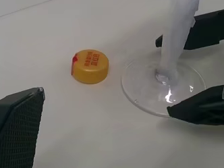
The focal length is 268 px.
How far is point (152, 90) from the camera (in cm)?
21.2
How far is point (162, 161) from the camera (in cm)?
16.5
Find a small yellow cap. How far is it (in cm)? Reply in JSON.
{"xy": [90, 67], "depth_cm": 20.7}
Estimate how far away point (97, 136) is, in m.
0.177
